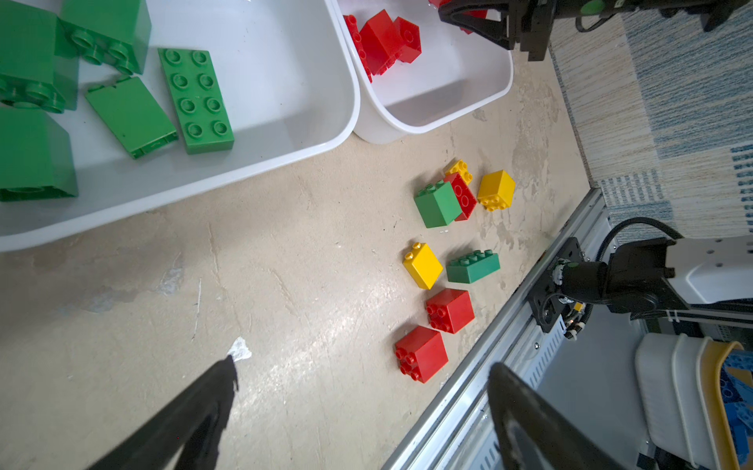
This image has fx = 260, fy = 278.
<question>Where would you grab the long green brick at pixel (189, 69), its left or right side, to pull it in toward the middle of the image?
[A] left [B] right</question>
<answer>[B] right</answer>
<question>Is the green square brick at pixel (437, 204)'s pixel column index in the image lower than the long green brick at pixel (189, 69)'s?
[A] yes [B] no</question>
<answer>[B] no</answer>
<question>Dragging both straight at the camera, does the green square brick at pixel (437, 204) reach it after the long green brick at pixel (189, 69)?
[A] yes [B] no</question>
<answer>[A] yes</answer>
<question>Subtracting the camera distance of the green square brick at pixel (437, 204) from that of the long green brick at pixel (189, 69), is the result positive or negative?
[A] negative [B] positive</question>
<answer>[A] negative</answer>
